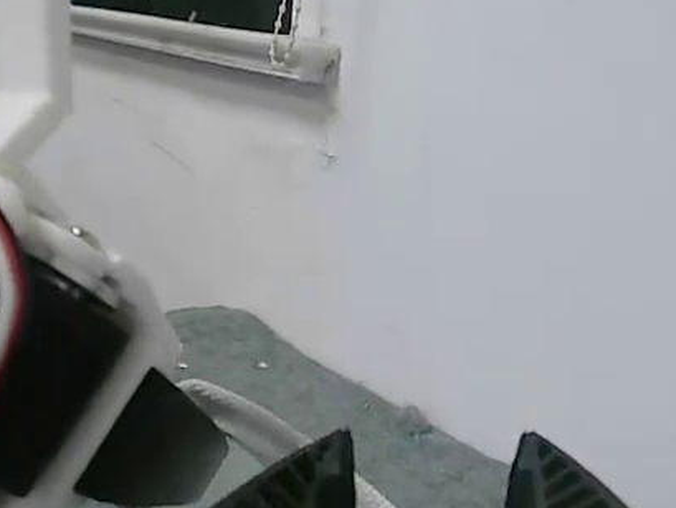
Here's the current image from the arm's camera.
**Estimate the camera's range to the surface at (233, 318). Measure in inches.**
33.7 in

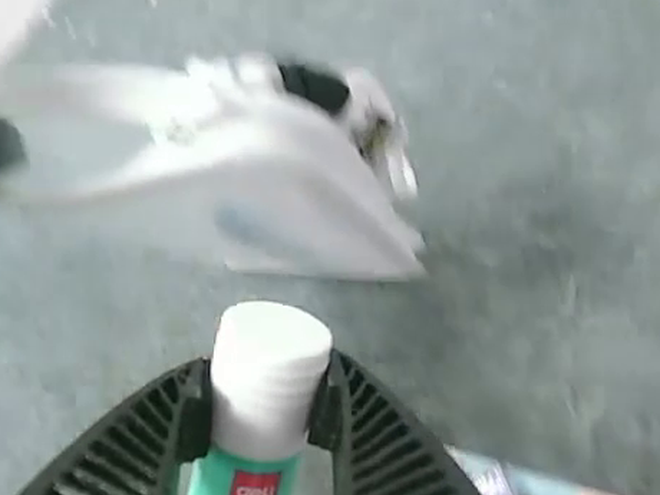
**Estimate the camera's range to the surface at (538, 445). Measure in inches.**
12.9 in

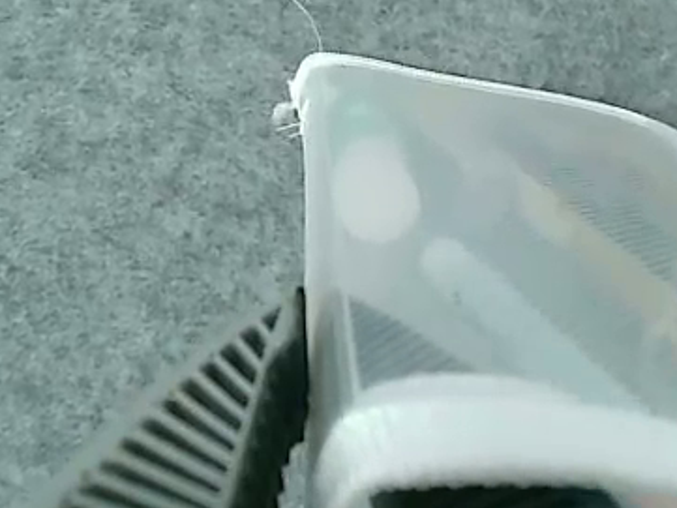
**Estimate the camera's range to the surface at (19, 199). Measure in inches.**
12.3 in

